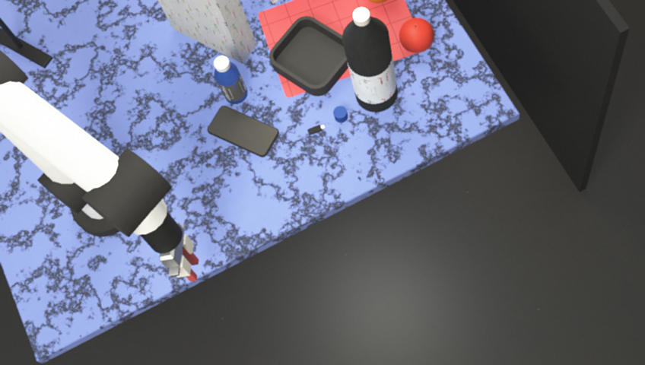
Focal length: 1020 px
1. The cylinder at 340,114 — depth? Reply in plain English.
It's roughly 2.07 metres from the lens.
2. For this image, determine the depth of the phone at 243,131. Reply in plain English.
The phone at 243,131 sits about 2.11 metres away.
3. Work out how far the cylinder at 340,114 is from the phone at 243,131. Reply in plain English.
I'd say 0.21 metres.
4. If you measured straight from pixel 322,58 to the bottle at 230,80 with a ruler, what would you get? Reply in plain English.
It's about 0.22 metres.
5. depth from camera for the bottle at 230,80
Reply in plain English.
Around 2.05 metres.
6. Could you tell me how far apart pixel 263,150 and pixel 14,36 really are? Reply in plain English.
Best guess: 0.62 metres.
